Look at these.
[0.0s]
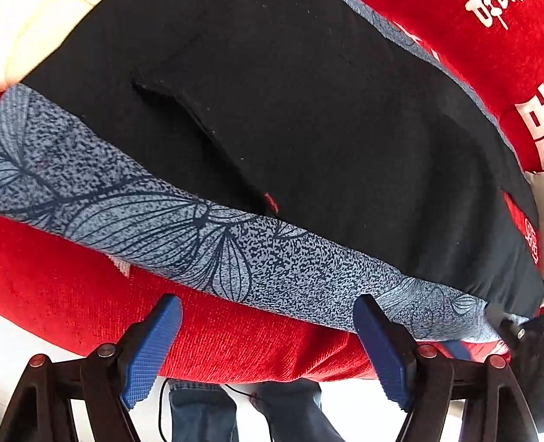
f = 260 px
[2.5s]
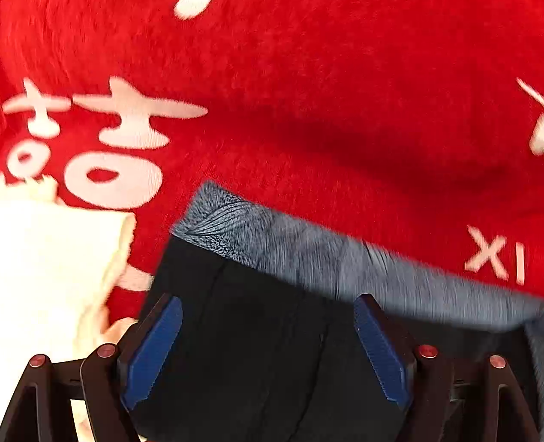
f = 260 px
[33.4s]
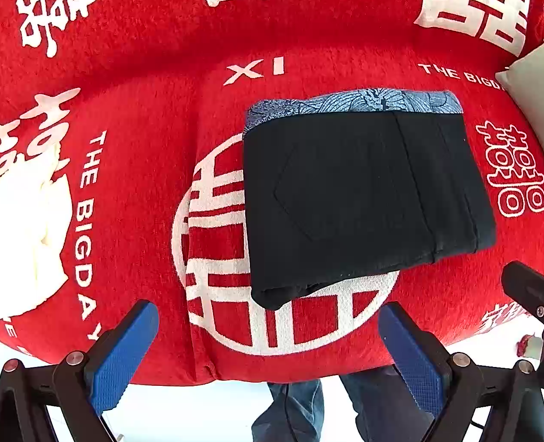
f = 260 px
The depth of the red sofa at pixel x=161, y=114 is 381mm.
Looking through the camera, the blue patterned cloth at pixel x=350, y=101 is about 251mm away.
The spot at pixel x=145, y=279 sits 305mm from the camera.
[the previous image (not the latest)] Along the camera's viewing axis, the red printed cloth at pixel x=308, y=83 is 186mm out.
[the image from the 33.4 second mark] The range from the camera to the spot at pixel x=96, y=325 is 287mm.
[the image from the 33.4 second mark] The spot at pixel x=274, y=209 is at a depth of 242mm.
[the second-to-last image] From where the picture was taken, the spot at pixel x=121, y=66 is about 211mm away.
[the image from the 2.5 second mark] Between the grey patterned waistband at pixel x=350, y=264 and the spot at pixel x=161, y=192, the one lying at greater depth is the spot at pixel x=161, y=192.
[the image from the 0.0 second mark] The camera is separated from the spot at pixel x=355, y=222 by 132mm.
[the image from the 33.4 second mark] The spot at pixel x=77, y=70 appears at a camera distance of 327mm.
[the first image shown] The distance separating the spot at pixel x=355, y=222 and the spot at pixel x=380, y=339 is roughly 69mm.
